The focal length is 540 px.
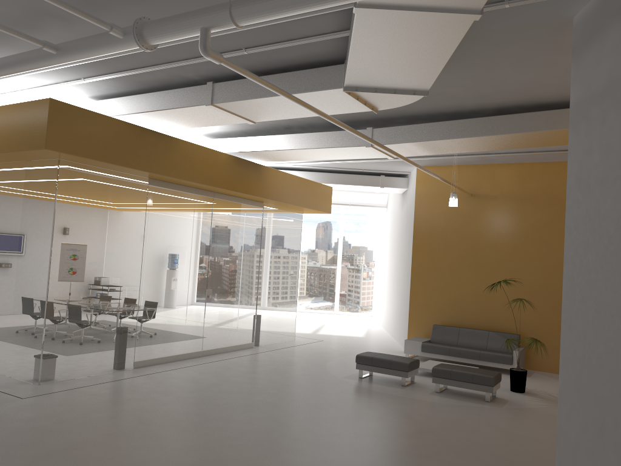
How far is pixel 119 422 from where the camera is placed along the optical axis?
632cm

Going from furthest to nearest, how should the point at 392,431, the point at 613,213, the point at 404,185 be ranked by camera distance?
1. the point at 404,185
2. the point at 392,431
3. the point at 613,213

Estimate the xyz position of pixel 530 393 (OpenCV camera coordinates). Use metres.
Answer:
(3.79, 2.76, 9.25)

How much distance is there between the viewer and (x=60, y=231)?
26.1 feet

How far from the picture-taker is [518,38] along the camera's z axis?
223 inches

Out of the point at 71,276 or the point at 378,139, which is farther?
the point at 378,139

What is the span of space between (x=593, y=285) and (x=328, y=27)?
3.60 m

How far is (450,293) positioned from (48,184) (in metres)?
8.73

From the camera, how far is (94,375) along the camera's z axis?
27.9 ft

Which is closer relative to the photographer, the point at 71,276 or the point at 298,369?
the point at 71,276

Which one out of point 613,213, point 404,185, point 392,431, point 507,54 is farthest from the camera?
point 404,185

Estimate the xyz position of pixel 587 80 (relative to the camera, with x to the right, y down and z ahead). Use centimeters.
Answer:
(246, -135, 477)

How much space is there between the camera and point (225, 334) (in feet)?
37.0

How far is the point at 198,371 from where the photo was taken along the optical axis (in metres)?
9.28

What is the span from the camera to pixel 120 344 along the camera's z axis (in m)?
8.95

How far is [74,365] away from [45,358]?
0.52 metres

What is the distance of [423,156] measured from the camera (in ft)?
39.1

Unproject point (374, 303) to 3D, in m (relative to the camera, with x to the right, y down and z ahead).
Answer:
(2.45, 2.70, 20.59)

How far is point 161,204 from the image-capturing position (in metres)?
9.63

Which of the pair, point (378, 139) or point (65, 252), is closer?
point (65, 252)

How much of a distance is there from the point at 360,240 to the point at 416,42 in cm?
1636

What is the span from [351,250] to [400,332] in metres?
7.42

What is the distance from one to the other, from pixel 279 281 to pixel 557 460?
28.3 feet
